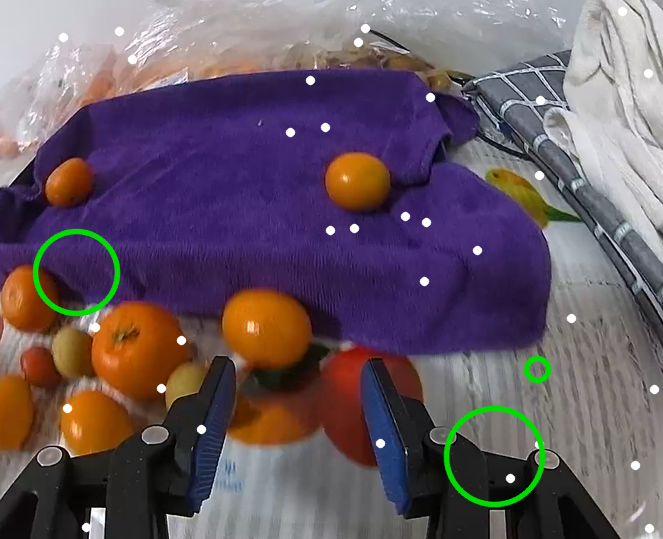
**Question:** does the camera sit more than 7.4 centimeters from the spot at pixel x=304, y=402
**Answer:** Yes.

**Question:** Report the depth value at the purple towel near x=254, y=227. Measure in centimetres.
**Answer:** 19.5 centimeters.

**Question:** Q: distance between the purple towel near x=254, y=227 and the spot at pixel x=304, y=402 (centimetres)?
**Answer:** 10.1 centimeters.

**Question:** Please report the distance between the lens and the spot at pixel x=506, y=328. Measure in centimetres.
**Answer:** 14.3 centimeters.

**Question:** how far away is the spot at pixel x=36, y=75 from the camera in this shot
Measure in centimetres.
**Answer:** 28.1 centimeters.

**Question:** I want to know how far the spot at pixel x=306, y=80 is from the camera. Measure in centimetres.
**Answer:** 26.9 centimeters.

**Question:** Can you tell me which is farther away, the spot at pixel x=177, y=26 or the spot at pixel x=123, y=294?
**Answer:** The spot at pixel x=177, y=26.

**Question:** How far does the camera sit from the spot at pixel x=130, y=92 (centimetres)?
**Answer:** 29.9 centimeters.

